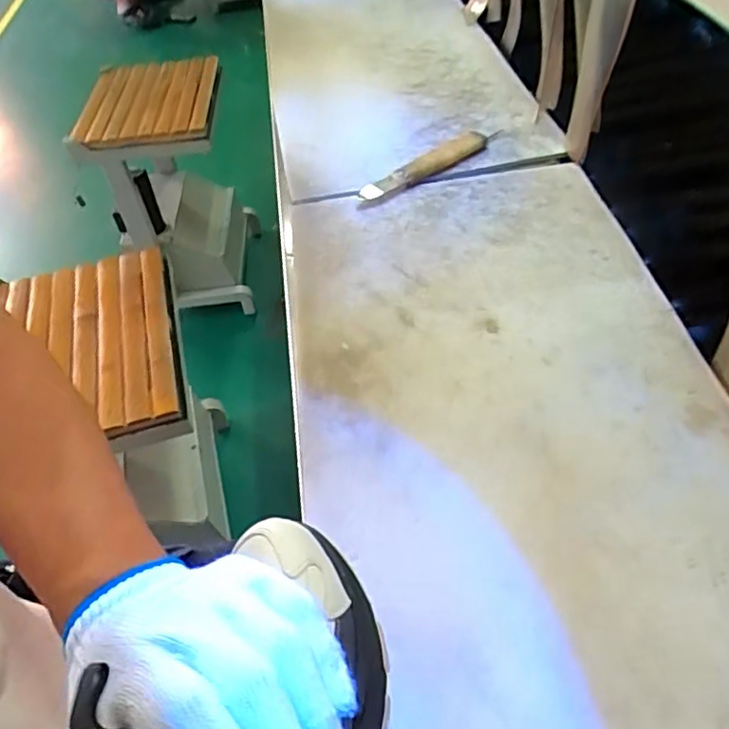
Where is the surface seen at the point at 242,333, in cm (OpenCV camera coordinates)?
(-33.5, -8.5, 170.9)

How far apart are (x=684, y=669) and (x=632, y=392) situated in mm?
181

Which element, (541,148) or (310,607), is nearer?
(310,607)

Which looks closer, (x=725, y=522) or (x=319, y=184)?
(x=725, y=522)

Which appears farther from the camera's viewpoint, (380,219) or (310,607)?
(380,219)

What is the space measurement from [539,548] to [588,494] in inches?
1.91

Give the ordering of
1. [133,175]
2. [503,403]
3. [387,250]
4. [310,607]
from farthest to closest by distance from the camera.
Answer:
[133,175] → [387,250] → [503,403] → [310,607]

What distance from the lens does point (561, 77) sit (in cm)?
77.6

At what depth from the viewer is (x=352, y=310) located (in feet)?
1.711

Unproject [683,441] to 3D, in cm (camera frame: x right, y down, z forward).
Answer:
(21.3, 5.2, 41.5)

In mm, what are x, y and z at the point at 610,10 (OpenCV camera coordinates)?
(212, -304, 535)

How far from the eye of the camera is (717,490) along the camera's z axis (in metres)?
0.386

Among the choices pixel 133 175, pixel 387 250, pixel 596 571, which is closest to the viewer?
pixel 596 571

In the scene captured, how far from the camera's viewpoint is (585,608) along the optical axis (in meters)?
0.343

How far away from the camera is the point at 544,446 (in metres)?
0.415

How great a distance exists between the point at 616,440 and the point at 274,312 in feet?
4.660

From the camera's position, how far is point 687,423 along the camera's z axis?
42.4 centimetres

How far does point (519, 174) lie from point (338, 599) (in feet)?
1.610

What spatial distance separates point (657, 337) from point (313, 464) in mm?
272

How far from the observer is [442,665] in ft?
1.092

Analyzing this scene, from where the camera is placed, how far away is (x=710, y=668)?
316 millimetres

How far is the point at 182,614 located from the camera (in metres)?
0.254

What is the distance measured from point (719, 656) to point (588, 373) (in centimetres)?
19.1
